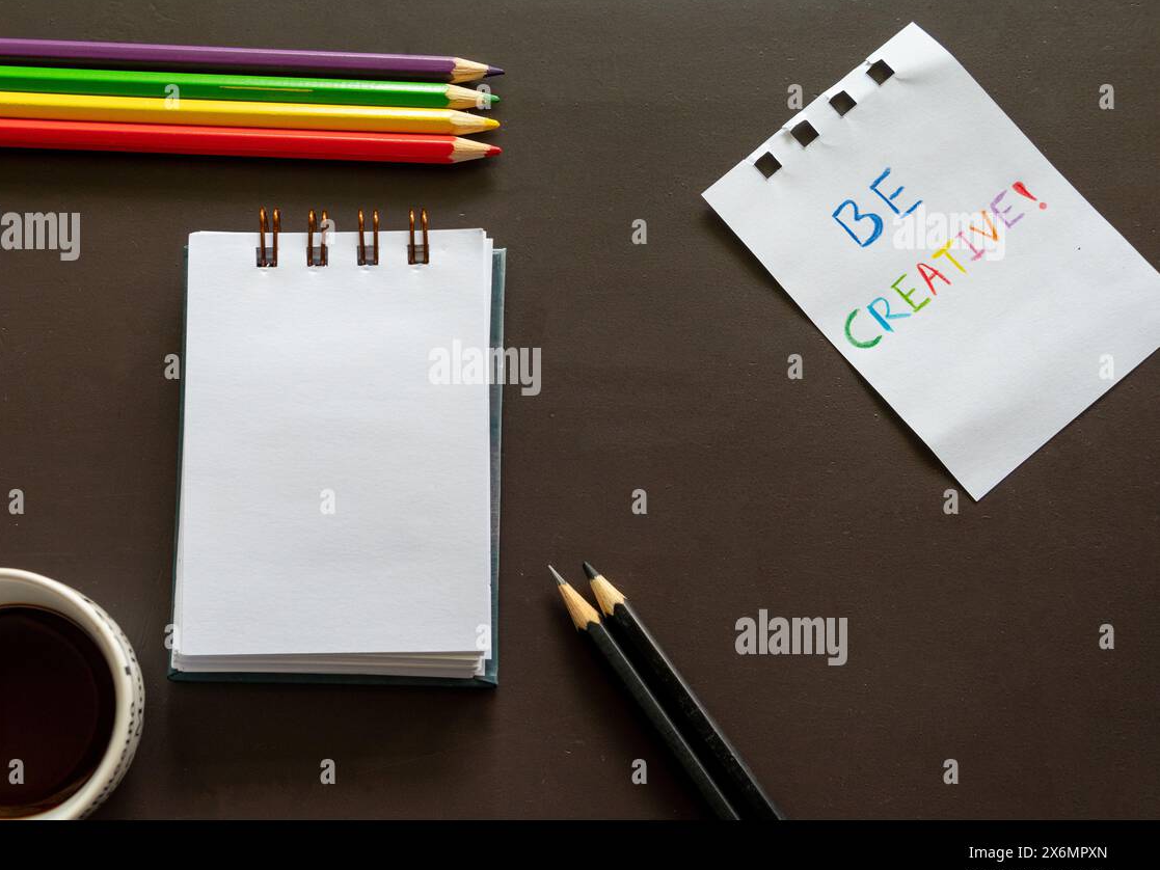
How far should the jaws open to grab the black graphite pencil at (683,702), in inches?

The black graphite pencil at (683,702): about 0.3 inches.

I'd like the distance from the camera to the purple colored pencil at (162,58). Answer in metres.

Roughly 0.378 metres.

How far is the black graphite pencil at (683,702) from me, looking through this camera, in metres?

Looks like 0.366 metres.

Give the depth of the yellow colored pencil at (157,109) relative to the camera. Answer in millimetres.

About 376 millimetres from the camera.

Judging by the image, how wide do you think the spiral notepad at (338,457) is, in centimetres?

Probably around 8.1 centimetres.

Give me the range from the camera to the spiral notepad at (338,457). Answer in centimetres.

About 36.6 centimetres.

